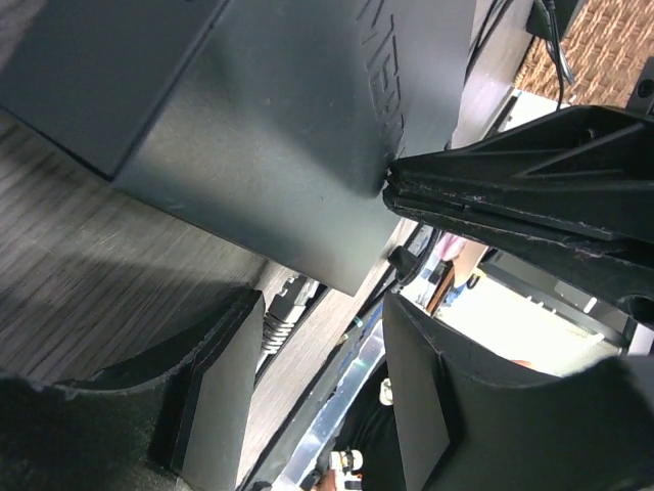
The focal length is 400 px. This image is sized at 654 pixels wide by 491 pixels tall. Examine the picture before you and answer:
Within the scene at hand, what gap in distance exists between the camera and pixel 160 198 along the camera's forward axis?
0.05 meters

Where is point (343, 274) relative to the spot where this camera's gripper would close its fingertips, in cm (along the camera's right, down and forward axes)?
(0.9, -0.8, 0.2)

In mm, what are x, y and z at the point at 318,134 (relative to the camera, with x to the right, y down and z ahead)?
(-2, -23, 81)

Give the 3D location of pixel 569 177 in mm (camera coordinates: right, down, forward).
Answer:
(73, -21, 120)

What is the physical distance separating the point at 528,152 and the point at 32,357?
149 millimetres

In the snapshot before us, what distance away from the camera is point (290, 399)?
12.70 inches

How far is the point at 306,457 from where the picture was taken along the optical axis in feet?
1.84

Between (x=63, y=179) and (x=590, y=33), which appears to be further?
(x=590, y=33)

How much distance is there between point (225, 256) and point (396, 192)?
5.9 centimetres

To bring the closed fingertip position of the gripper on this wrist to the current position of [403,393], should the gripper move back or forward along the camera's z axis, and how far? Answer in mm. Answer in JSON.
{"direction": "back", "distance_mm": 38}

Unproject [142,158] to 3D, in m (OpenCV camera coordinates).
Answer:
(-0.022, -0.011, 0.047)

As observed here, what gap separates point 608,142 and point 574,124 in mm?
21

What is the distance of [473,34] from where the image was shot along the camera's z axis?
23.3 centimetres

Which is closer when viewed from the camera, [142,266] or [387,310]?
[142,266]

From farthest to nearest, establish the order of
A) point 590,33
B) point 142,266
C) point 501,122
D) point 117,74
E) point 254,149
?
point 501,122 → point 590,33 → point 142,266 → point 254,149 → point 117,74

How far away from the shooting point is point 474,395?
0.06m

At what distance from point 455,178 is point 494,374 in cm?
6.8

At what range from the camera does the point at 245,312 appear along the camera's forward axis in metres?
0.12

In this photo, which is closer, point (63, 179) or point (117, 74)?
point (117, 74)

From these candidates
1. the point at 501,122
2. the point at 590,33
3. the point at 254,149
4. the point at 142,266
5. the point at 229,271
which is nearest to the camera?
the point at 254,149

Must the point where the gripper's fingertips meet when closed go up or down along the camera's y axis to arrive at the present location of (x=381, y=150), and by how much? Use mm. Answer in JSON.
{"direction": "up", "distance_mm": 47}

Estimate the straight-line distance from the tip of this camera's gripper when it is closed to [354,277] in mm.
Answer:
23

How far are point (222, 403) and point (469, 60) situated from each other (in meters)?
0.25

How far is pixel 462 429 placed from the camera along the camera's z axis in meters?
0.07

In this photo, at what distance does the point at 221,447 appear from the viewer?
9.8cm

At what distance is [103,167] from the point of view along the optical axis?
0.05m

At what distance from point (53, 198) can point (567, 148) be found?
15.5 cm
